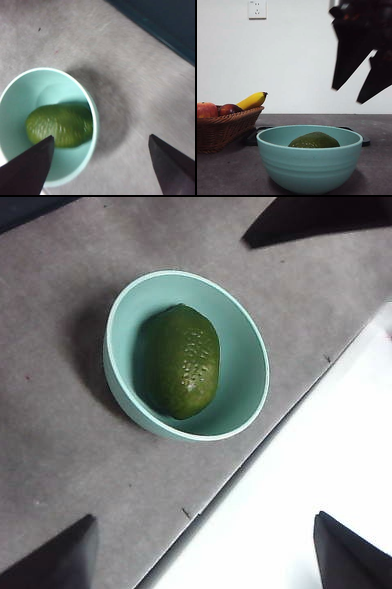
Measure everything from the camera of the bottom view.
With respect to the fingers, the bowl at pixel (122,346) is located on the left.
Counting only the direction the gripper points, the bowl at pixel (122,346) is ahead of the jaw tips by 22.1 cm.
